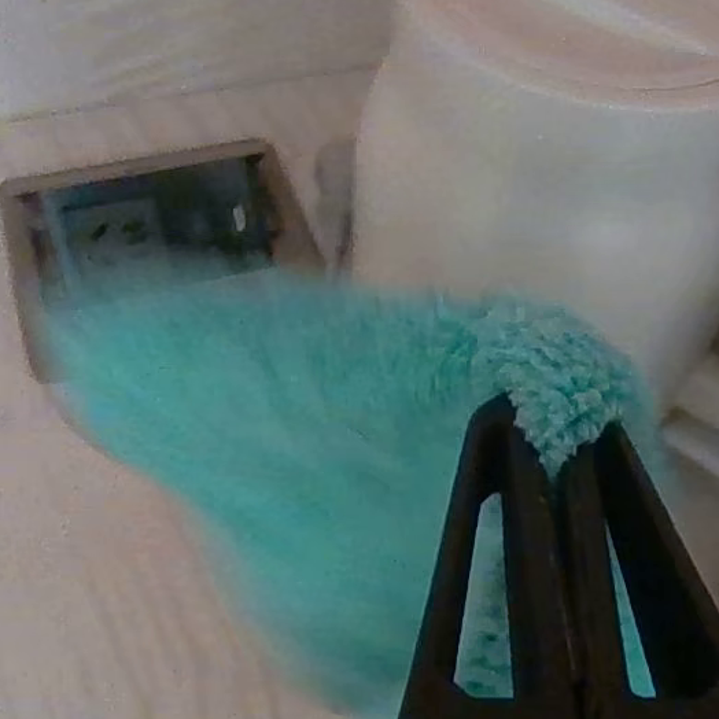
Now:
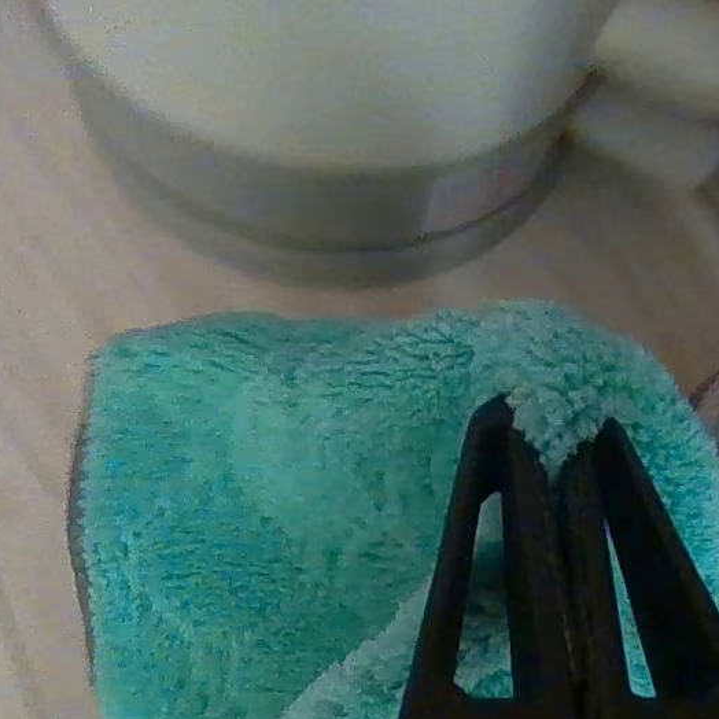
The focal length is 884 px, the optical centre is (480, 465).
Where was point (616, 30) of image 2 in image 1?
[690, 387]
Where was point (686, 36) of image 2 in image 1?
out of view
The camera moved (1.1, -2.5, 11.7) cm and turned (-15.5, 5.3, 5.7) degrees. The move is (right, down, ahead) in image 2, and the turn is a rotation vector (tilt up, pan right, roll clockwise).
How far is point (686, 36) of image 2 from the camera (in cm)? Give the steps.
In image 1: out of view, so can't triangulate
Estimated depth: about 18.6 cm
